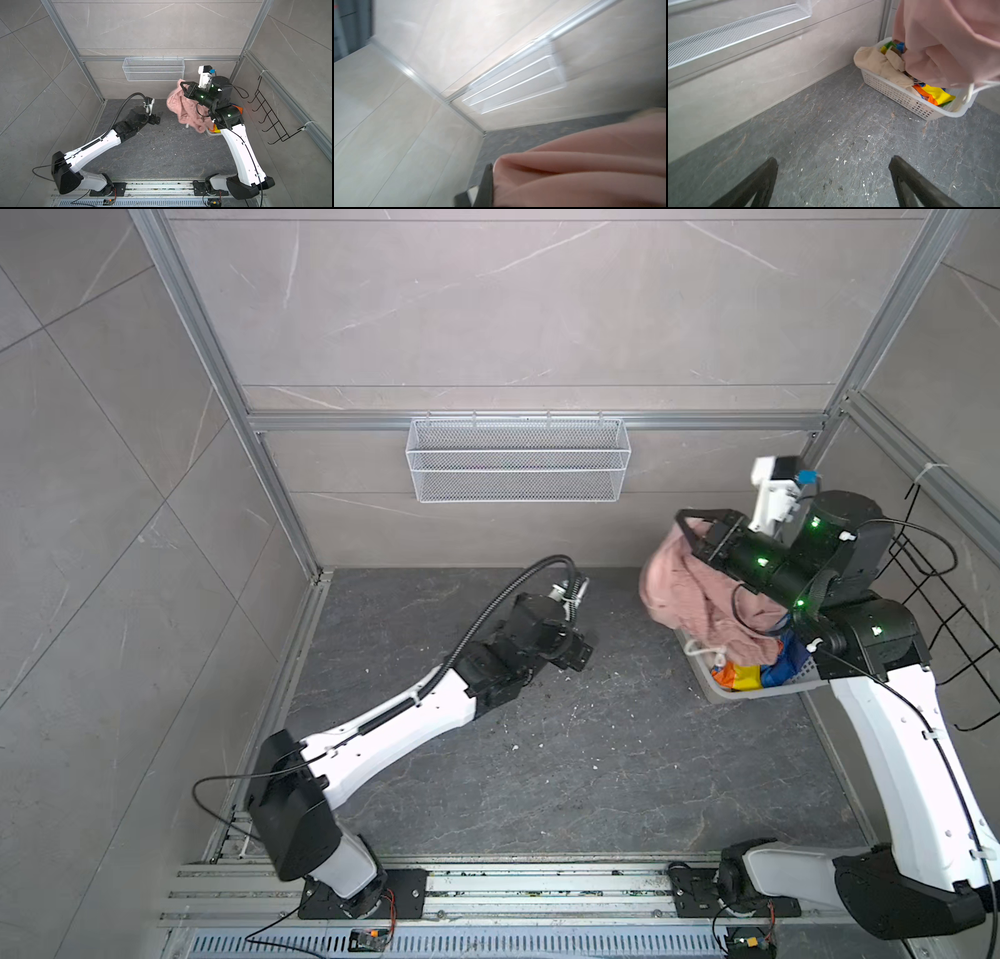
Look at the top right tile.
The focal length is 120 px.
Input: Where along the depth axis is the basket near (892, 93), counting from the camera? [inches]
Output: 16.7 in, roughly.
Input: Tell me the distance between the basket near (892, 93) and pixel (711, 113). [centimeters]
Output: Straight line: 66.3 cm.
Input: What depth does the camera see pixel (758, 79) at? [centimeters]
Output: Maybe 44.4 cm.
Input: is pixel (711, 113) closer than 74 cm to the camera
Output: Yes.
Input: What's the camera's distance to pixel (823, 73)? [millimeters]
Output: About 603 mm from the camera.
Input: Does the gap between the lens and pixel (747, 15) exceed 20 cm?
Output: Yes.
